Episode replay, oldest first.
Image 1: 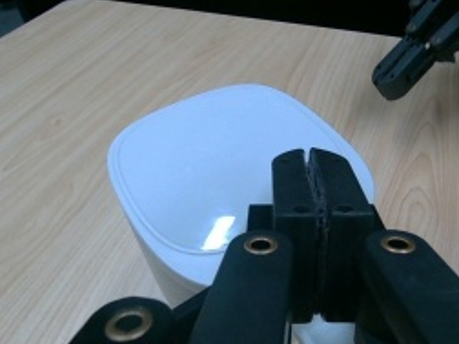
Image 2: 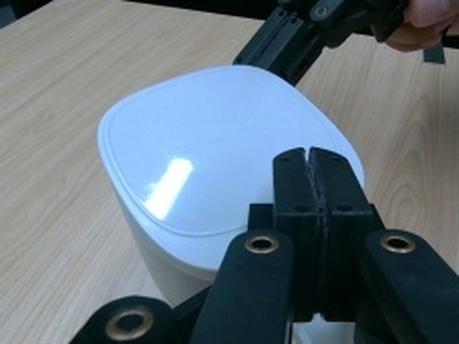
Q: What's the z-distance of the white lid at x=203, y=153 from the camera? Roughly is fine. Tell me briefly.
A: 13 centimeters or so.
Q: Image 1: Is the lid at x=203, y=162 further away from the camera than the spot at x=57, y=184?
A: Nope.
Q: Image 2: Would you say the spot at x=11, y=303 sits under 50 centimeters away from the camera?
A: Yep.
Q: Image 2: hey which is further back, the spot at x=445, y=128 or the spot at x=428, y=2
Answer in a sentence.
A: The spot at x=445, y=128 is the more distant one.
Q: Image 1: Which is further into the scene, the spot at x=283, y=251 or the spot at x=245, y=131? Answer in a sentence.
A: The spot at x=245, y=131, it's more distant.
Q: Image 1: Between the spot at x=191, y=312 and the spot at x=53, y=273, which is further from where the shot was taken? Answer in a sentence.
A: I think the spot at x=53, y=273.
